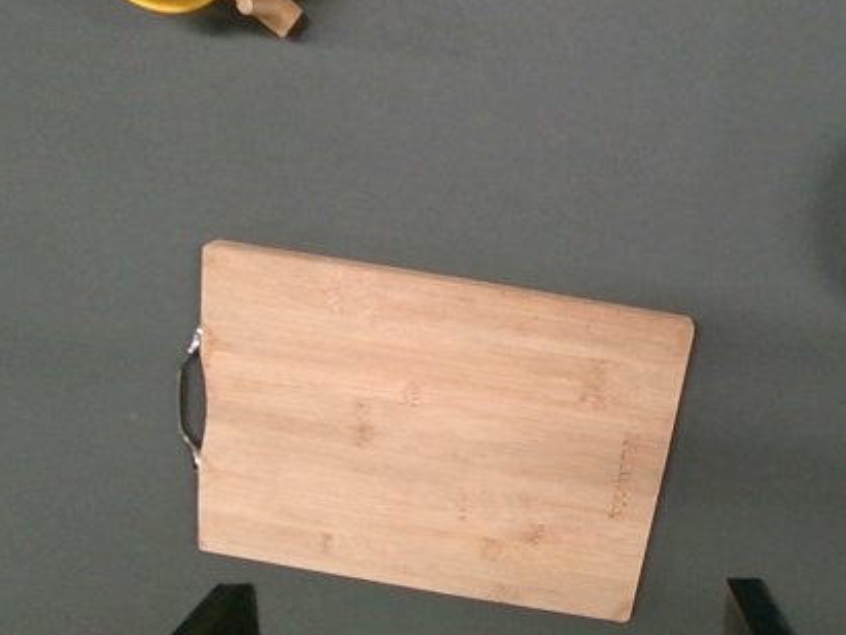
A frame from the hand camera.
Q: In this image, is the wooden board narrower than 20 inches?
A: yes
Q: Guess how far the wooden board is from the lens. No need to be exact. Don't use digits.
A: twenty-two inches
